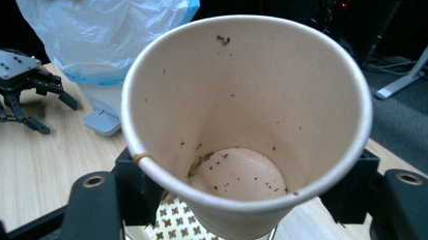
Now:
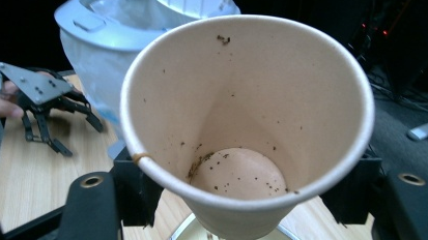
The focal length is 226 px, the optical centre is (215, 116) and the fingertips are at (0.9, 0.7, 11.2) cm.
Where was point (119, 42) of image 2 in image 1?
out of view
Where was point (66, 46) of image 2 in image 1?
[23, 7]
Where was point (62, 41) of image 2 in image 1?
[18, 3]
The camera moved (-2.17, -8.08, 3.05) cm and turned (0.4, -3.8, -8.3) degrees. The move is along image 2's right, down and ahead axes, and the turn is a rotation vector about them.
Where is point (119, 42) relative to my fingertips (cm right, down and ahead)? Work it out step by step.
Match in image 1: out of view, so can't triangulate
Depth by eye ≈ 21.5 cm
Right of the camera = (x - centre x) * depth / focal length = (119 - 215) * 21.5 / 226 = -9.1 cm
Down from the camera = (y - centre y) * depth / focal length = (42 - 116) * 21.5 / 226 = -7.0 cm
From the fingertips = (right, down, depth) - fingertips = (-9.1, -7.0, 21.5) - (0.9, 0.7, 11.2) = (-10.0, -7.7, 10.3) cm
Between the fingers? no
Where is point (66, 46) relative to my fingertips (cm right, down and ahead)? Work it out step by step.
Match in image 1: (23, 7)
Lens distortion: small
With the camera's turn undone = (23, 7) rotated by (-0.4, 3.8, 8.3) degrees = (64, -10)
Disparity in y = -10 - 46 = -56 px
Pixels from centre = -10 - 116 = -126 px
Depth = (focal length * move down - pixels from centre * move ahead) / disparity = (226 * (-8.08) - (-126) * 3.05) / (-56) = (-1826.08 - (-384.3)) / (-56) = -1441.78 / (-56) = 25.7 cm
Right of the camera ≈ -17.1 cm
Down from the camera ≈ -8.1 cm
From the fingertips = (right, down, depth) - fingertips = (-17.1, -8.1, 25.7) - (0.9, 0.7, 11.2) = (-18.0, -8.8, 14.5) cm
Between the fingers? no
